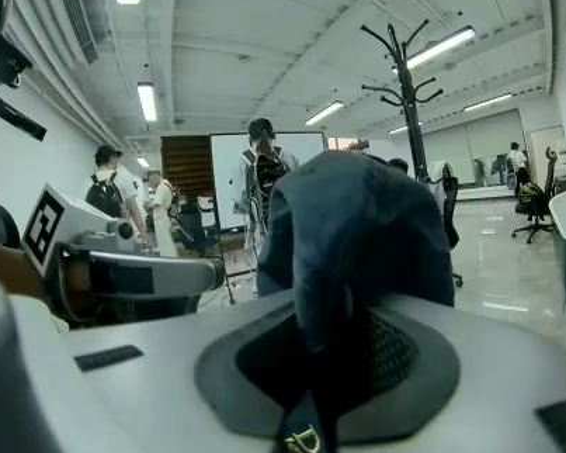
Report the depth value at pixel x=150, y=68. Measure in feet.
7.3 feet

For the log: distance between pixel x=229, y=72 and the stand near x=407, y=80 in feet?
9.8 feet

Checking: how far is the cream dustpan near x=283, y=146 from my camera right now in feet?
Cream dustpan not found

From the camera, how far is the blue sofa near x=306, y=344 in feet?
Can't see any blue sofa

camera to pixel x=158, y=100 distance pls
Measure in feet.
10.2 feet

